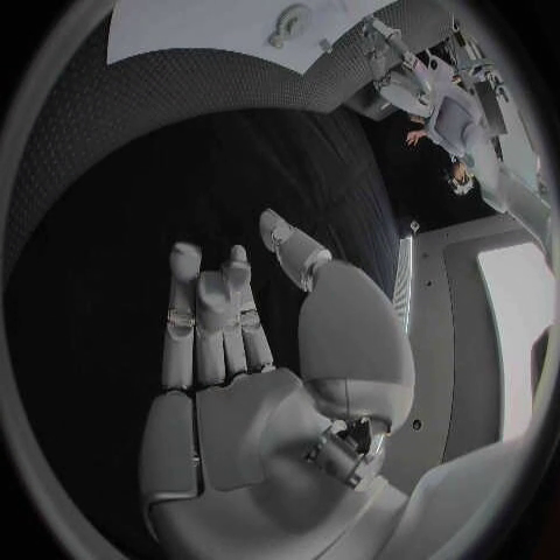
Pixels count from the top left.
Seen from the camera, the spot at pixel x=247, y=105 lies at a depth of 28.3 centimeters.
